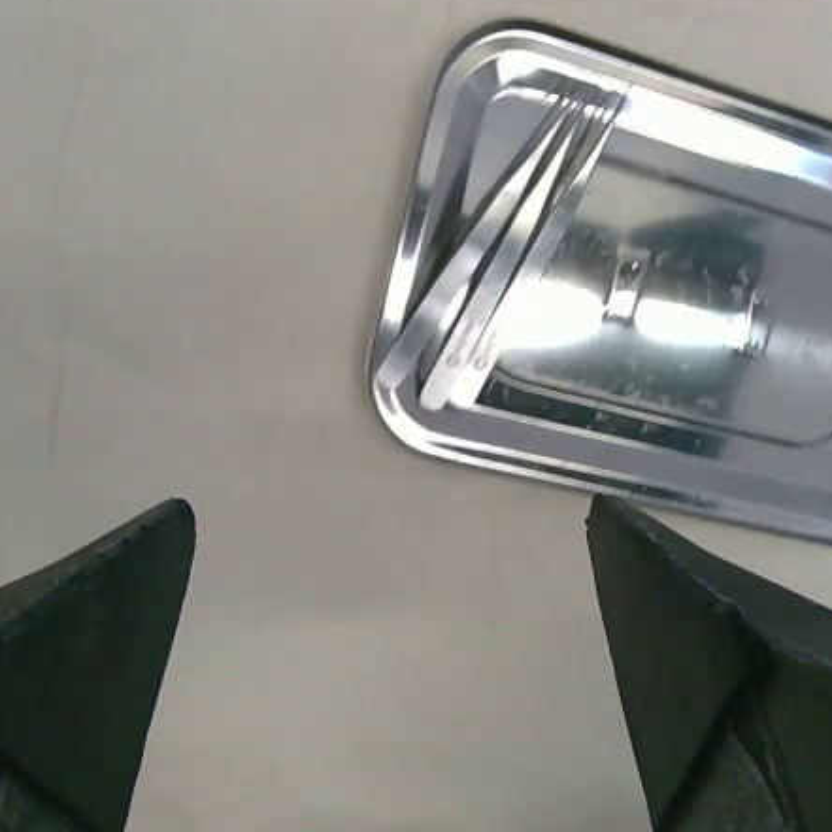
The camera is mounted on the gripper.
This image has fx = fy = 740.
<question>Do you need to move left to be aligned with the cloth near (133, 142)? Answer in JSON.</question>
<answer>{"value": true}</answer>
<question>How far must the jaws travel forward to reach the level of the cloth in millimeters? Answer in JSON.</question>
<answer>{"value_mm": 153}</answer>
